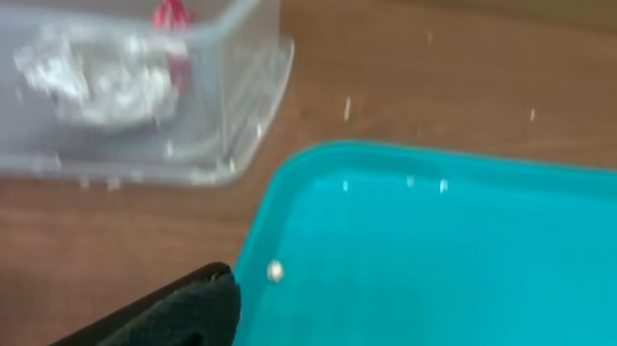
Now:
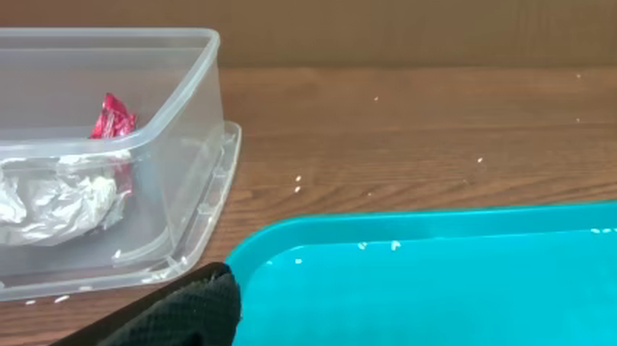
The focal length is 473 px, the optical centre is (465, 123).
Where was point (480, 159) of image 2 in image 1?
[532, 115]
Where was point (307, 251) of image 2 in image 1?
[353, 177]
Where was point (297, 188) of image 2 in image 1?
[346, 115]
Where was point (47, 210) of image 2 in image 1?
[107, 94]
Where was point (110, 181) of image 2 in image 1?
[166, 76]
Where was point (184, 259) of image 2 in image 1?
[232, 165]
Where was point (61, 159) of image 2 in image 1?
[124, 46]
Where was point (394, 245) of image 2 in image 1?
[442, 185]
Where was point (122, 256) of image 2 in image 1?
[174, 153]
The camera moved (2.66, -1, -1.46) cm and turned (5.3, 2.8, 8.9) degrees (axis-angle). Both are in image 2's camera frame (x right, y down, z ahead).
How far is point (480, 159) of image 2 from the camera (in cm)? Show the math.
In image 1: (532, 115)
Lens distortion: small
Corrected for the turn = (532, 115) rotated by (-5.3, -2.8, -8.9) degrees = (510, 150)
Disparity in x = 510 - 480 = 30 px
Pixels from centre = 510 - 465 = 45 px
Depth = (focal length · move right - pixels from centre · move ahead) / disparity = (473 · 2.66 - 45 · (-1.46)) / 30 = (1258.18 - (-65.7)) / 30 = 1323.88 / 30 = 44.1 cm
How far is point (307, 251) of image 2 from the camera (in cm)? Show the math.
In image 1: (353, 177)
Lens distortion: small
Corrected for the turn = (353, 177) rotated by (-5.3, -2.8, -8.9) degrees = (340, 242)
Disparity in x = 340 - 307 = 33 px
Pixels from centre = 340 - 465 = -125 px
Depth = (focal length · move right - pixels from centre · move ahead) / disparity = (473 · 2.66 - (-125) · (-1.46)) / 33 = (1258.18 - 182.5) / 33 = 1075.68 / 33 = 32.6 cm
